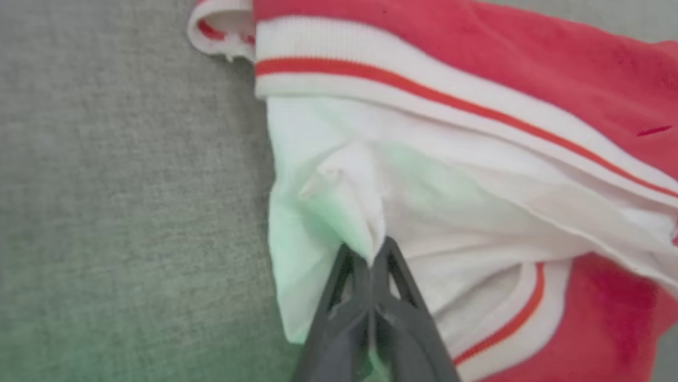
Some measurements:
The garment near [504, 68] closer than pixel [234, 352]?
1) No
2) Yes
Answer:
1)
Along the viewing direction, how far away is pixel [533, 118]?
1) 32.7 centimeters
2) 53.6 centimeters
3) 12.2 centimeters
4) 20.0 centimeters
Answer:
3)
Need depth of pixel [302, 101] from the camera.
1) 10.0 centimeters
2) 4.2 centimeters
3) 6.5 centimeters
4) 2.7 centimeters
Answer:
1)
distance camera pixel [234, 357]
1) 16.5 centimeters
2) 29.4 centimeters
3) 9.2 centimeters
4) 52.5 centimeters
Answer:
3)
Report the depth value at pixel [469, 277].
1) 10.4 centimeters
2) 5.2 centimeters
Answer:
1)
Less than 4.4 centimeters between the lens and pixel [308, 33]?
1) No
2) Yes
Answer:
1)
